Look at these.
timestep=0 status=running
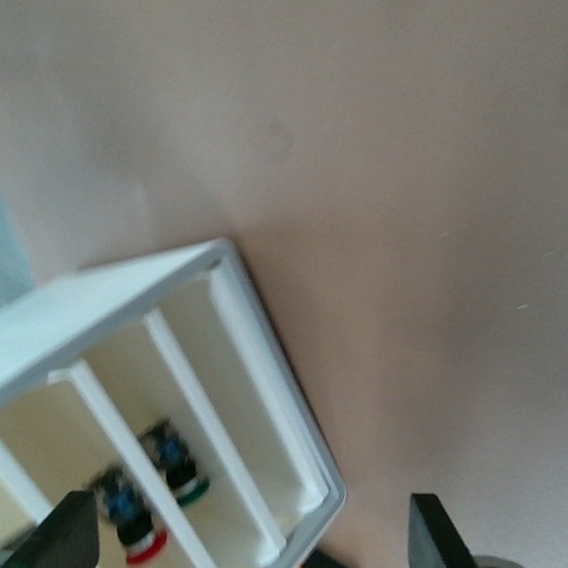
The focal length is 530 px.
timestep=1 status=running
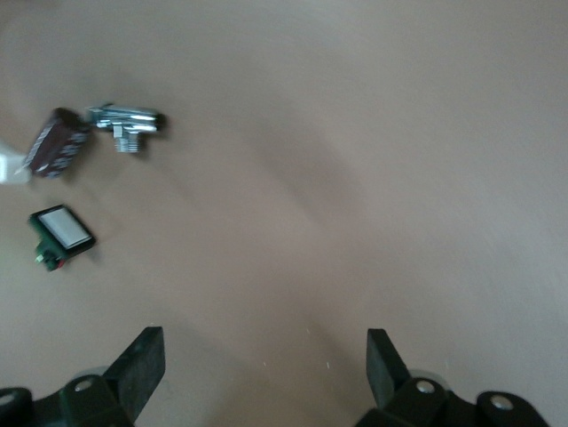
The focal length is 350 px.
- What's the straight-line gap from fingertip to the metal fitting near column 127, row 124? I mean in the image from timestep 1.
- 21.1cm.
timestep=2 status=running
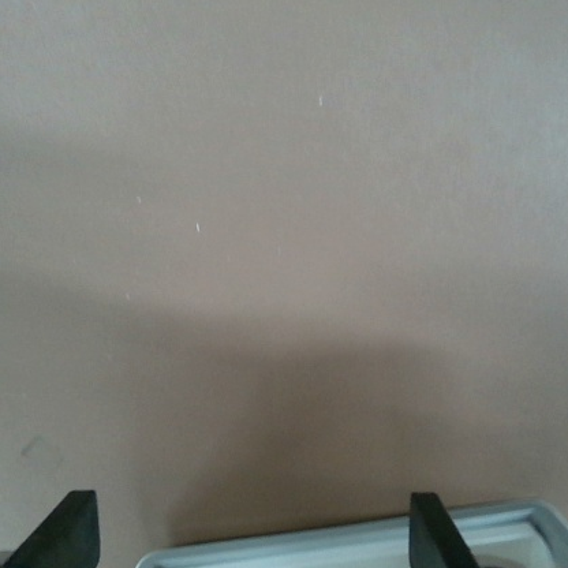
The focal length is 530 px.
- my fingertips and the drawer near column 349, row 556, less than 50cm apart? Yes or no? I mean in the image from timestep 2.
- Yes.
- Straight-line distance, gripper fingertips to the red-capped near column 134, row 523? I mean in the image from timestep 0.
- 31.3cm.
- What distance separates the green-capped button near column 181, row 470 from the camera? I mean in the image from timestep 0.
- 52.1cm.
